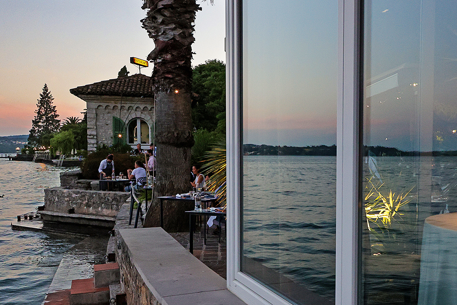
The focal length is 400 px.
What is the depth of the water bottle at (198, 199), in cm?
537.9
